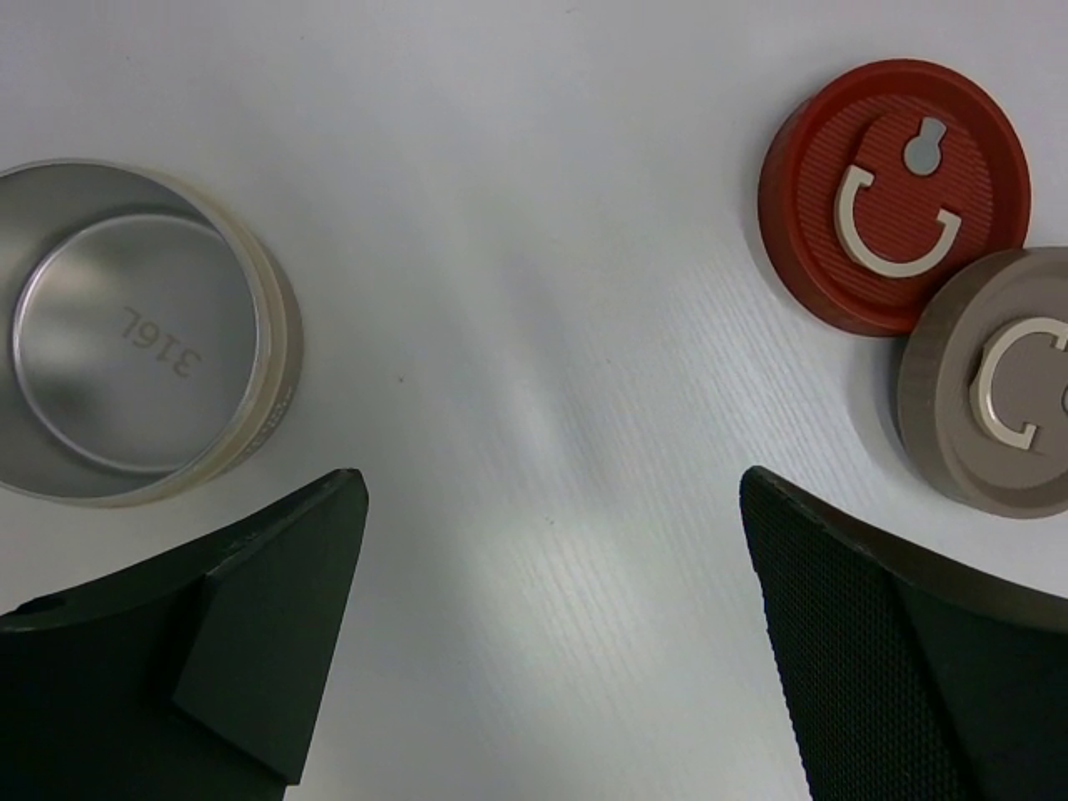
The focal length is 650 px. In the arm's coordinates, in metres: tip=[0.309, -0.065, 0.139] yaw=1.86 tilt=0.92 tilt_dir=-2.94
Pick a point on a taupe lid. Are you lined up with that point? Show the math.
Taupe lid: pixel (985, 367)
Going straight down, the gripper lands at: (519, 460)
Offset right in the image ~ 0.187 m
Offset up in the image ~ 0.036 m
Image right, in the arm's axes = (cos(yaw), sin(yaw)) = (cos(1.86), sin(1.86)) = (-0.285, 0.958)
Image up, in the arm's axes = (-sin(yaw), cos(yaw)) = (-0.958, -0.285)
Move = offset right * image right + offset up * image up = 0.187 * (-0.285, 0.958) + 0.036 * (-0.958, -0.285) = (-0.088, 0.169) m
Goal = tip + move = (0.309, -0.065) + (-0.088, 0.169) = (0.221, 0.104) m
Length of the move = sqrt((-0.088)**2 + 0.169**2) = 0.191 m
Lined up (within 0.02 m)? 0.191 >= 0.02, so no
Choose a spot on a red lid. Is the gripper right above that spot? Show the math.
Red lid: pixel (895, 182)
Going straight down, the gripper lands at: (519, 460)
Offset right in the image ~ 0.159 m
Offset up in the image ~ 0.117 m
Image right, in the arm's axes = (cos(yaw), sin(yaw)) = (cos(1.86), sin(1.86)) = (-0.285, 0.958)
Image up, in the arm's axes = (-sin(yaw), cos(yaw)) = (-0.958, -0.285)
Move = offset right * image right + offset up * image up = 0.159 * (-0.285, 0.958) + 0.117 * (-0.958, -0.285) = (-0.157, 0.119) m
Goal = tip + move = (0.309, -0.065) + (-0.157, 0.119) = (0.152, 0.054) m
Length of the move = sqrt((-0.157)**2 + 0.119**2) = 0.197 m
Lined up (within 0.02 m)? 0.197 >= 0.02, so no
